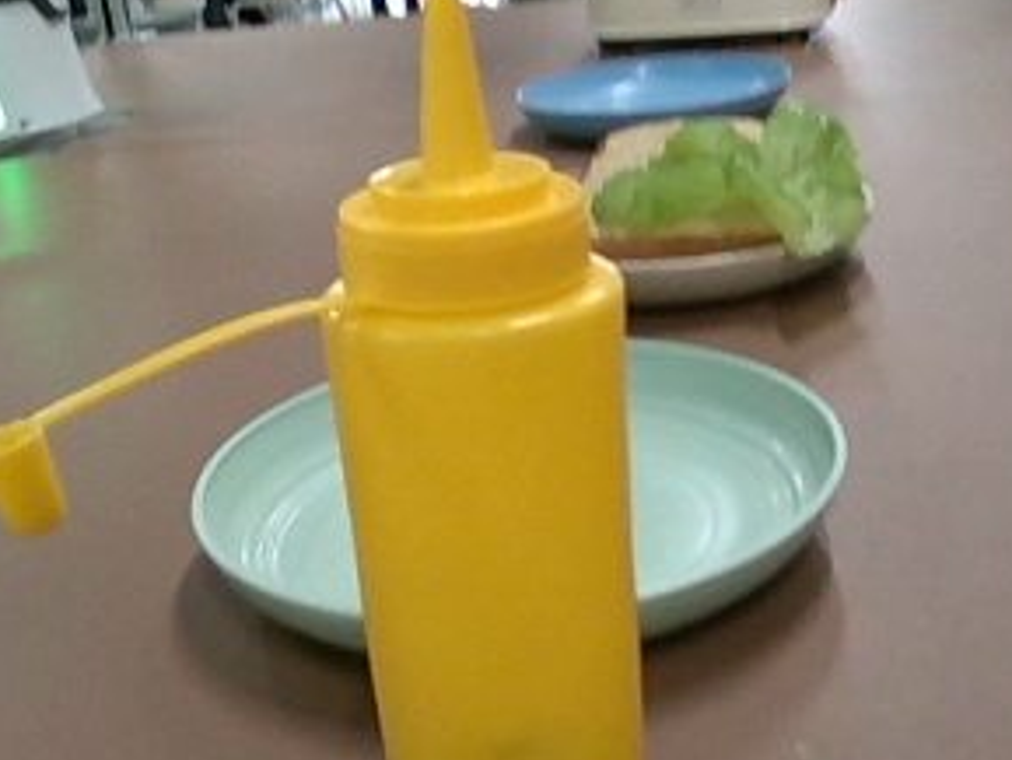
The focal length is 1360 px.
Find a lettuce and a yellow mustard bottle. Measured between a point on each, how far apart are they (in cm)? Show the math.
Lettuce: pixel (796, 183), depth ≈ 62.4 cm
Yellow mustard bottle: pixel (477, 365), depth ≈ 20.1 cm
Offset in the image plane ≈ 18.4 cm
Depth offset = 62.4 - 20.1 = 42.3 cm
Total distance = √(offset in the image plane² + depth offset²) = √(18.4² + 42.3²) = 46.1 cm
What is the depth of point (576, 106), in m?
1.00
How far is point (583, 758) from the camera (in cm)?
23.3
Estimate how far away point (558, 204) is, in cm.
20.2
